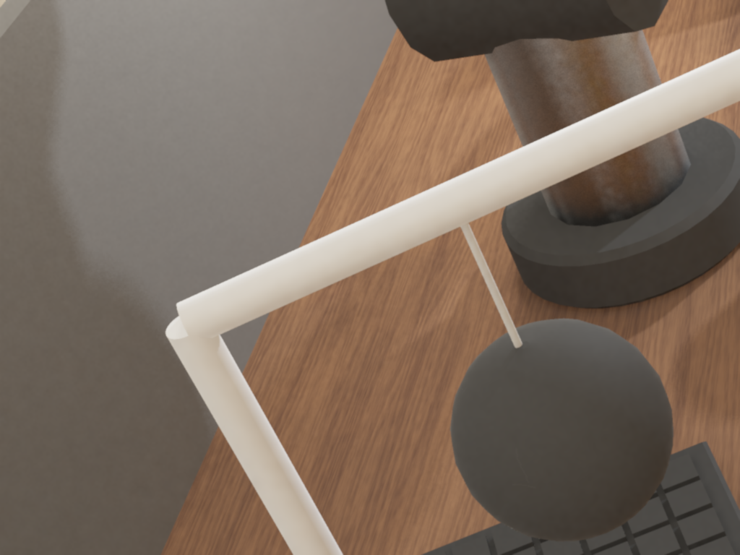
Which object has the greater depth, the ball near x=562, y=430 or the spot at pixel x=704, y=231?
The spot at pixel x=704, y=231.

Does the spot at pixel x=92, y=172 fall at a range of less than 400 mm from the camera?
No.

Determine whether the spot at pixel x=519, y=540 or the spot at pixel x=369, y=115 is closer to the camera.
The spot at pixel x=519, y=540.

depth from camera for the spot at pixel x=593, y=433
414 mm.

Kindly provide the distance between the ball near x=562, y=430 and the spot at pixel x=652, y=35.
735 mm.

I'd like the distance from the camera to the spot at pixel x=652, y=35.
1110 mm.

